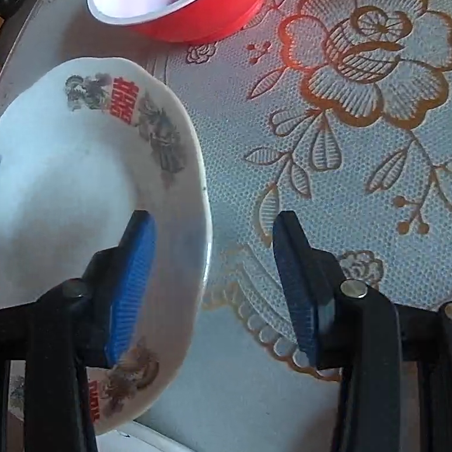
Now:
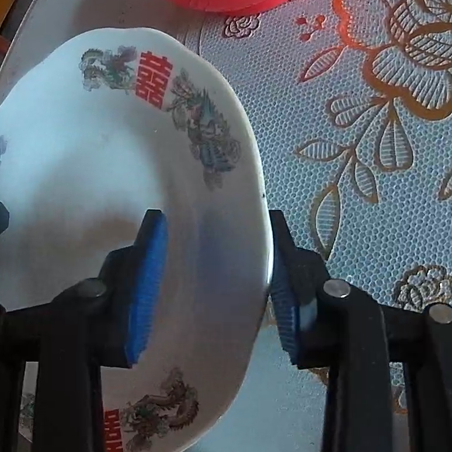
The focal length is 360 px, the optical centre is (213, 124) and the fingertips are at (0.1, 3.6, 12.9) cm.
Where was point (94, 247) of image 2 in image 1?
[77, 244]
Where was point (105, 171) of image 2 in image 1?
[85, 179]
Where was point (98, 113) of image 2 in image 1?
[79, 129]
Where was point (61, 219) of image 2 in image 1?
[49, 224]
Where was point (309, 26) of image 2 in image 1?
[257, 51]
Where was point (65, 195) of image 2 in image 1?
[52, 202]
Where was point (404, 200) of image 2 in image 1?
[335, 195]
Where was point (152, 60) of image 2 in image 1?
[123, 84]
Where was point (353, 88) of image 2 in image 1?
[291, 103]
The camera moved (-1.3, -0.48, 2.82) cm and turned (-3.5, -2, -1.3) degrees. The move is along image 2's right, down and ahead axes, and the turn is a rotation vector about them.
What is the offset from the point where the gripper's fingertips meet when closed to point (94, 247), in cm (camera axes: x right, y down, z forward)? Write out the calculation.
Match in image 1: (77, 244)
Lens distortion: too large to triangulate
Depth: about 15.9 cm
Right of the camera: about -5.7 cm
Down from the camera: about 5.9 cm
From the fingertips = (right, down, depth) - fingertips = (-5.7, 5.9, 15.9) - (0.1, 3.6, 12.9) = (-5.8, 2.3, 3.0) cm
Would the fingertips close on that exact spot? no
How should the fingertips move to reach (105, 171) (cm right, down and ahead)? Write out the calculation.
Match in image 1: (85, 179)
Lens distortion: too large to triangulate
Depth: about 16.9 cm
Right of the camera: about -5.3 cm
Down from the camera: about 2.3 cm
From the fingertips = (right, down, depth) - fingertips = (-5.3, 2.3, 16.9) - (0.1, 3.6, 12.9) = (-5.4, -1.3, 4.0) cm
Would the fingertips close on that exact spot? no
